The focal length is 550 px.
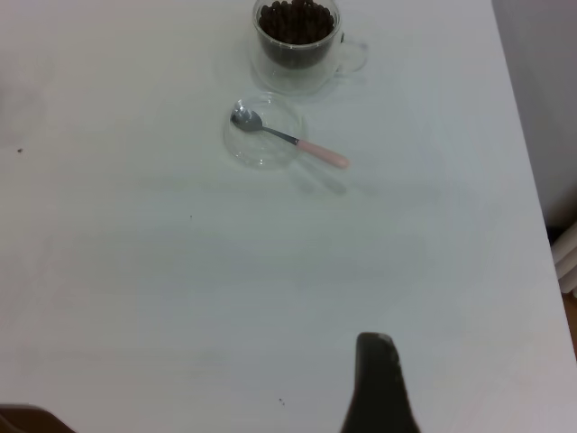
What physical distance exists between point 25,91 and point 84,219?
0.167m

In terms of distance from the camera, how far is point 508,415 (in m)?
0.441

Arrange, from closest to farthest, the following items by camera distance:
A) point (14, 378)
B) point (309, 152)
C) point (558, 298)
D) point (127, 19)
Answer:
point (14, 378) → point (558, 298) → point (309, 152) → point (127, 19)

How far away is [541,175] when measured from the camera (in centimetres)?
110.0

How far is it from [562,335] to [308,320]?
0.217 metres

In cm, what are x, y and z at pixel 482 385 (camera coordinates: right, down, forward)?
(16.2, 13.4, 45.1)

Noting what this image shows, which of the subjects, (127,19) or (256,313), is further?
(127,19)

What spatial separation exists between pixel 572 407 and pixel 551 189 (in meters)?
0.798

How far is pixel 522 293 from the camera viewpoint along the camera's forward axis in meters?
0.490

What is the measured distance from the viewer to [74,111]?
55.8 centimetres

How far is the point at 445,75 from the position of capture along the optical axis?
23.75 inches

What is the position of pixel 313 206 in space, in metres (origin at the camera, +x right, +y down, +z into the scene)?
(0.028, -0.015, 0.522)

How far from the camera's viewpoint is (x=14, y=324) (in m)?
0.457

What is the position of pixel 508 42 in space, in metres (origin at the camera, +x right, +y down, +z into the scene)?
(0.334, -0.265, 0.820)

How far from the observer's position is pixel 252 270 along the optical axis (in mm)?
489

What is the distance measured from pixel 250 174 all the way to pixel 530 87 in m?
0.588

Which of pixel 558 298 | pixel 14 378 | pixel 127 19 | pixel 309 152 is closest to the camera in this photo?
pixel 14 378

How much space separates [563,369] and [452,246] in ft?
0.443

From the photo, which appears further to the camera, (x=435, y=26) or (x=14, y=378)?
(x=435, y=26)

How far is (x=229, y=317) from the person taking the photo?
0.468 meters

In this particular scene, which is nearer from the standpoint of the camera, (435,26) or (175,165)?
(175,165)

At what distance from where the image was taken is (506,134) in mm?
570

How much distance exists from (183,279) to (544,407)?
315mm
